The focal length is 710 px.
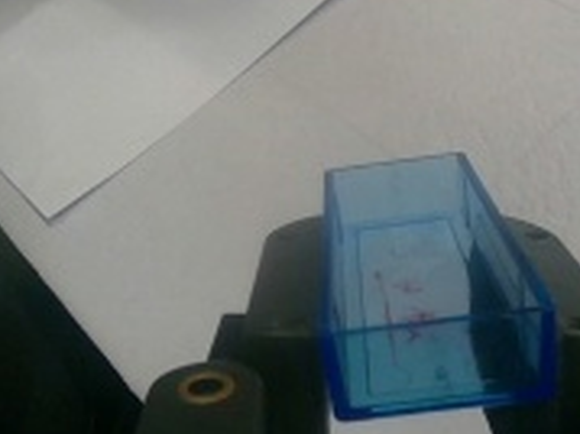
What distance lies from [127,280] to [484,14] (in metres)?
0.160

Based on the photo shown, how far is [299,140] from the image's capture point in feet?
0.799

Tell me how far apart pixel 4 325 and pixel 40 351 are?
1.6 centimetres

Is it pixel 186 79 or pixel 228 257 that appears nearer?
pixel 228 257

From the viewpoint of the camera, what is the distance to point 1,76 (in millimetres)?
297

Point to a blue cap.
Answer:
(435, 286)

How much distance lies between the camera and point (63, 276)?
23.2cm

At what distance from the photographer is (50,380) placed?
0.224 meters

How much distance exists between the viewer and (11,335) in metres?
0.233

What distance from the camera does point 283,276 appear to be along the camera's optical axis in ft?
0.306

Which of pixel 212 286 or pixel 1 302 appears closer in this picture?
pixel 212 286

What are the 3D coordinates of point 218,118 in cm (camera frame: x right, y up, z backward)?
(-2.5, 3.6, -25.8)

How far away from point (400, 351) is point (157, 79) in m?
0.220

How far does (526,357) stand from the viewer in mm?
75

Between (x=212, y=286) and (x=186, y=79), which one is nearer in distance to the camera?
(x=212, y=286)

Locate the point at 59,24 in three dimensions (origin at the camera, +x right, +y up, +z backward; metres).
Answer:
(-0.097, 0.082, -0.309)

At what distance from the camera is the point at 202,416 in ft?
0.222

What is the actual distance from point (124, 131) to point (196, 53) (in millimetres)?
43
